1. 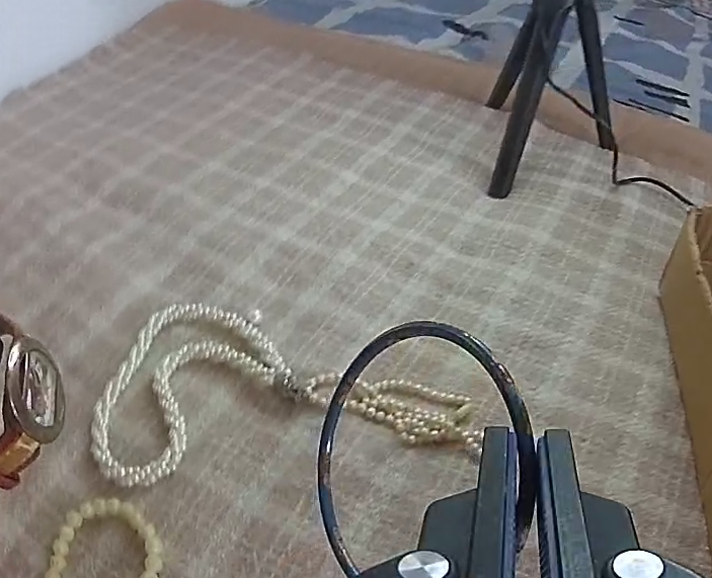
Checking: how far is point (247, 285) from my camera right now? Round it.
approximately 36 cm

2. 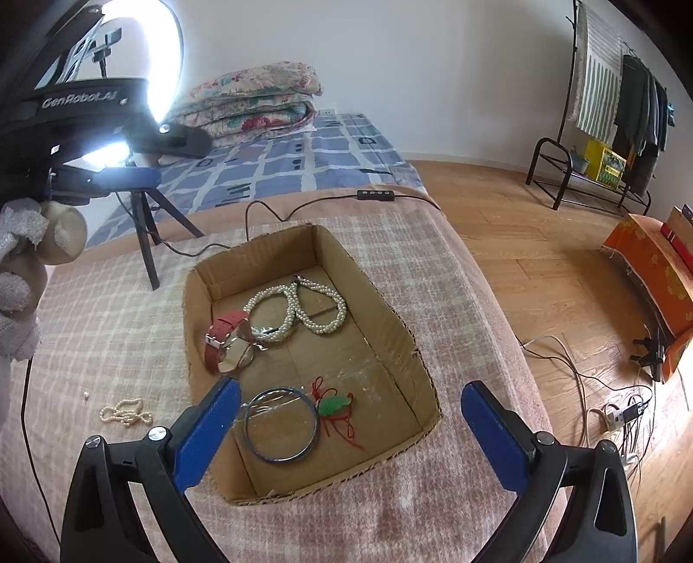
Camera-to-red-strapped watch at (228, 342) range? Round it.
approximately 23 cm

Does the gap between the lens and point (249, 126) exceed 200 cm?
nope

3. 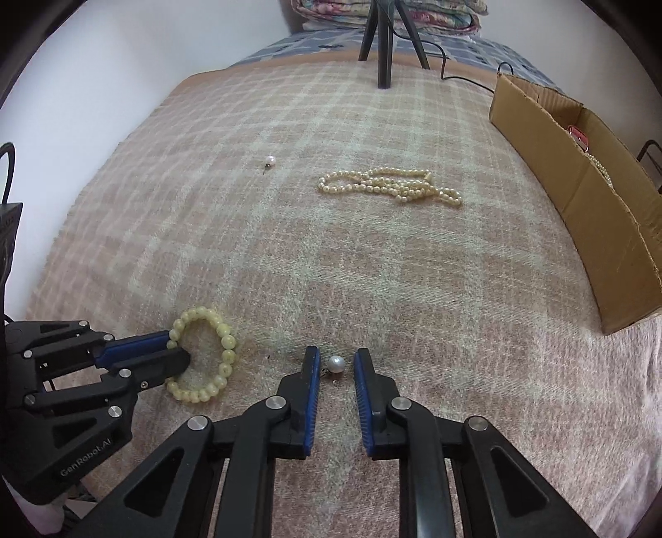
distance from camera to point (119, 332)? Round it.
approximately 15 cm

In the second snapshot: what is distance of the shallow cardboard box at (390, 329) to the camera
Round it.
approximately 23 cm

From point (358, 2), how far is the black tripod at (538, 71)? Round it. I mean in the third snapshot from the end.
approximately 49 cm

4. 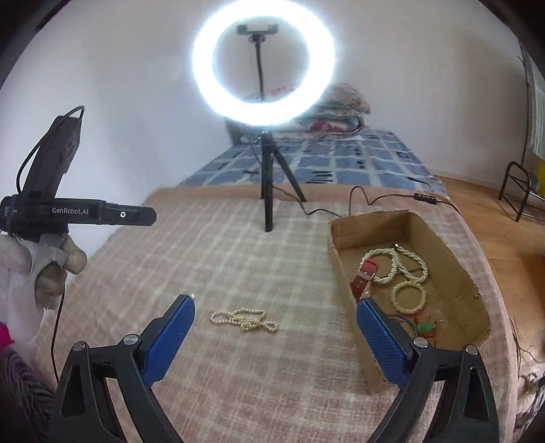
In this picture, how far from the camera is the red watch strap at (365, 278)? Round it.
approximately 24 cm

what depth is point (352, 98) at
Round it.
approximately 80 cm

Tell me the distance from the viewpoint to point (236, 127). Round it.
approximately 108 cm

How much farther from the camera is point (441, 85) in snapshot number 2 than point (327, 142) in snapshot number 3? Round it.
89 cm

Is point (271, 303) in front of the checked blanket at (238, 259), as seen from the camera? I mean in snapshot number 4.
yep

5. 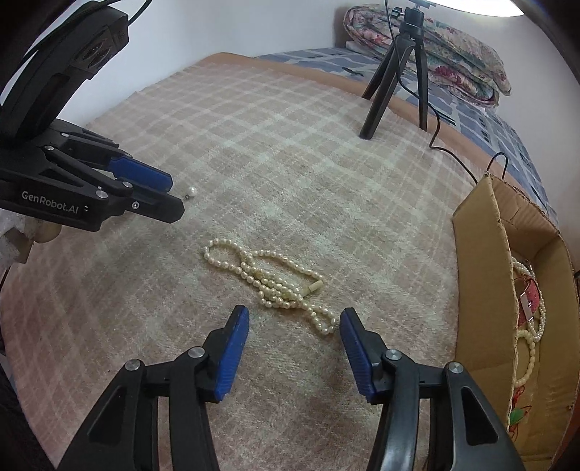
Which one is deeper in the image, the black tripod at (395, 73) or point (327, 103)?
point (327, 103)

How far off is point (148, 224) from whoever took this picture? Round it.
approximately 15 cm

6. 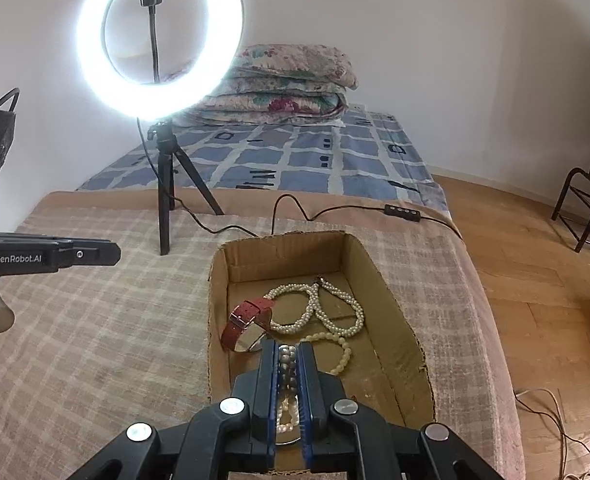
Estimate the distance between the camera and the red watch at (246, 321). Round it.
approximately 26 cm

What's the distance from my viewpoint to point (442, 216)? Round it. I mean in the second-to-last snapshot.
approximately 18 cm

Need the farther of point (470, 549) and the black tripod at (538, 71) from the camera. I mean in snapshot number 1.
the black tripod at (538, 71)

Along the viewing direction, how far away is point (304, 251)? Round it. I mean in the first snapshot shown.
approximately 38 cm

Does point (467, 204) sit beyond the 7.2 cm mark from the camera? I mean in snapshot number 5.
yep

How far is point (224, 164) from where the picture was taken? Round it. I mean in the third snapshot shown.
approximately 20 cm

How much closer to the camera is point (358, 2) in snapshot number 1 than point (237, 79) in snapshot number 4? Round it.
26 cm

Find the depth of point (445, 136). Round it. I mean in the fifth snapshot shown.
approximately 27 cm

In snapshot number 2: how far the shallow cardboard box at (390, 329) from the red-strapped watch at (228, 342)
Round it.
approximately 15 cm

